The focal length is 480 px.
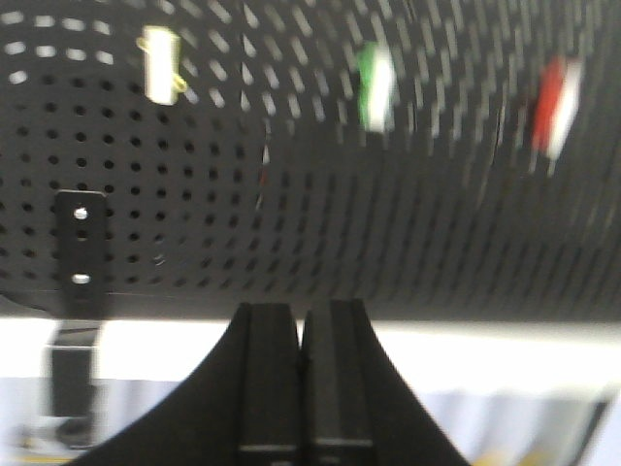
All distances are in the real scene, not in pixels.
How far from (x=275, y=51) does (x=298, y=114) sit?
0.131 feet

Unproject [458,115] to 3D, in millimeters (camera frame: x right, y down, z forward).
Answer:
(106, -65, 321)

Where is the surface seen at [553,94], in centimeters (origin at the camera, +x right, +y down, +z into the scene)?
(16.6, -7.7, 31.6)

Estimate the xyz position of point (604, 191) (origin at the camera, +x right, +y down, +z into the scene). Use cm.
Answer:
(22.9, -1.6, 36.3)

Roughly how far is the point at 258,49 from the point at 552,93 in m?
0.194

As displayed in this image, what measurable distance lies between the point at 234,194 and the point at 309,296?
98 millimetres

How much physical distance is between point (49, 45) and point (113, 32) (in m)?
0.036

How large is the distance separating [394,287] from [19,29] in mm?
293

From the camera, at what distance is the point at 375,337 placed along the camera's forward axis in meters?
0.098

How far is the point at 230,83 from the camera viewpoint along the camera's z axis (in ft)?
0.954

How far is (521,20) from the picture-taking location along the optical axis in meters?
0.305

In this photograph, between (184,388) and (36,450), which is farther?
(36,450)

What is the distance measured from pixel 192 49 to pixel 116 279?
16.0 centimetres

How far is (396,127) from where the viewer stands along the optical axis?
31.7 cm

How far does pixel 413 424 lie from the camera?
0.237ft

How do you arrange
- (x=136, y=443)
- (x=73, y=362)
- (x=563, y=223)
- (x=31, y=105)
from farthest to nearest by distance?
(x=563, y=223) → (x=73, y=362) → (x=31, y=105) → (x=136, y=443)

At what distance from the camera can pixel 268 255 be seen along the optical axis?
0.338 metres

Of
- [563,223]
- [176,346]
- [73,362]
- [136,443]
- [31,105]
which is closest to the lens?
[136,443]

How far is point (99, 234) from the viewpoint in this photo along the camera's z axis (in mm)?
312

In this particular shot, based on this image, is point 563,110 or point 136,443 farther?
point 563,110

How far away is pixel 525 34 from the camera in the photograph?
308 mm

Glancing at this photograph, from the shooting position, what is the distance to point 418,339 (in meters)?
0.379

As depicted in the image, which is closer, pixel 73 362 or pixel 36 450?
pixel 73 362
